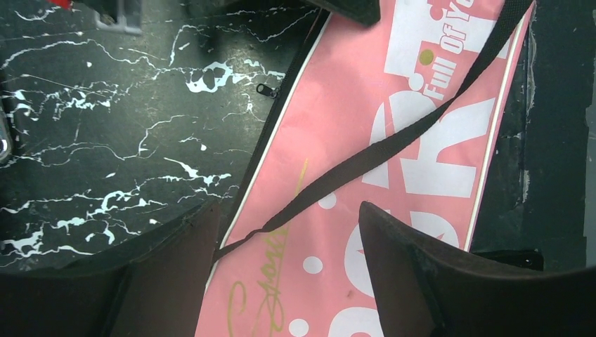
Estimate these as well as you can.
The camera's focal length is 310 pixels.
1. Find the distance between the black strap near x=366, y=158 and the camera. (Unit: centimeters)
24.2 cm.
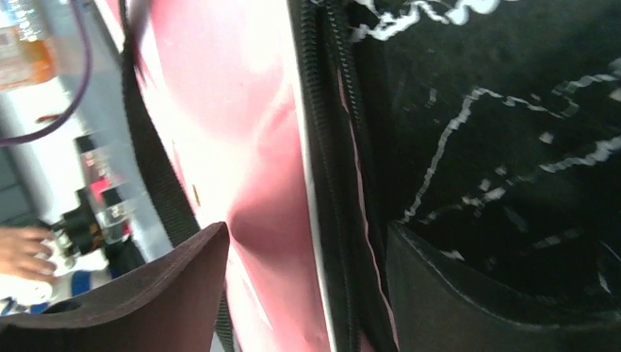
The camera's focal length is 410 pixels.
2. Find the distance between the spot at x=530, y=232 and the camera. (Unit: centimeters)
10.7 cm.
